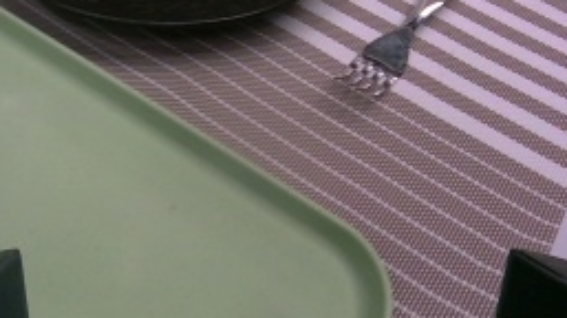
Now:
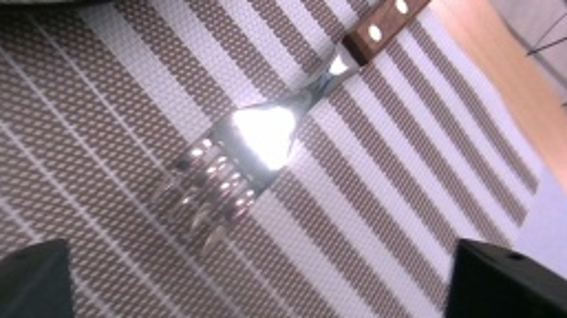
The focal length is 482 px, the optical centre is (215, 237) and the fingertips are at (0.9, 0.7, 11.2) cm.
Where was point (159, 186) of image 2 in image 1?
[337, 87]
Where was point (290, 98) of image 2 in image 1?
[398, 30]
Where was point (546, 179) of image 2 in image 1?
out of view
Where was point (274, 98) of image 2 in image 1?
[388, 33]
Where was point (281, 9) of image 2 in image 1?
out of view
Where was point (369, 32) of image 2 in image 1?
out of view
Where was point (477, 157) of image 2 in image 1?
out of view
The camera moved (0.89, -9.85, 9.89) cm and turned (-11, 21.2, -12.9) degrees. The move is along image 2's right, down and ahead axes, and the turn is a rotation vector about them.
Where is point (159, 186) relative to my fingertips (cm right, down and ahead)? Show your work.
In image 1: (337, 87)
Lens distortion: small
With the camera's turn undone = (337, 87) rotated by (11, -21.2, 12.9) degrees = (202, -1)
Shift in y = -1 - 186 = -187 px
Pixels from centre = -1 - 237 = -238 px
Depth = (focal length · move down - pixels from centre · move ahead) / shift = (482 · (-9.85) - (-238) · 9.89) / (-187) = (-4747.7 - (-2353.82)) / (-187) = -2393.88 / (-187) = 12.8 cm
Right of the camera = (x - centre x) · depth / focal length = (159 - 215) · 12.8 / 482 = -1.5 cm
Down from the camera = (y - centre y) · depth / focal length = (186 - 237) · 12.8 / 482 = -1.4 cm
Offset = (right, down, depth) - fingertips = (-1.5, -1.4, 12.8) - (0.9, 0.7, 11.2) = (-2.4, -2.1, 1.6) cm
Would closing now pinch that exact spot? no
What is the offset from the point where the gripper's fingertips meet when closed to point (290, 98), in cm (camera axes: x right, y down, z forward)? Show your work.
In image 1: (398, 30)
Lens distortion: small
With the camera's turn undone = (398, 30) rotated by (11, -21.2, 12.9) degrees = (272, -38)
Shift in y = -38 - 98 = -136 px
Pixels from centre = -38 - 237 = -275 px
Depth = (focal length · move down - pixels from centre · move ahead) / shift = (482 · (-9.85) - (-275) · 9.89) / (-136) = (-4747.7 - (-2719.75)) / (-136) = -2027.95 / (-136) = 14.9 cm
Right of the camera = (x - centre x) · depth / focal length = (290 - 215) · 14.9 / 482 = 2.3 cm
Down from the camera = (y - centre y) · depth / focal length = (98 - 237) · 14.9 / 482 = -4.3 cm
Offset = (right, down, depth) - fingertips = (2.3, -4.3, 14.9) - (0.9, 0.7, 11.2) = (1.4, -5.0, 3.7) cm
Would closing now pinch that exact spot? no
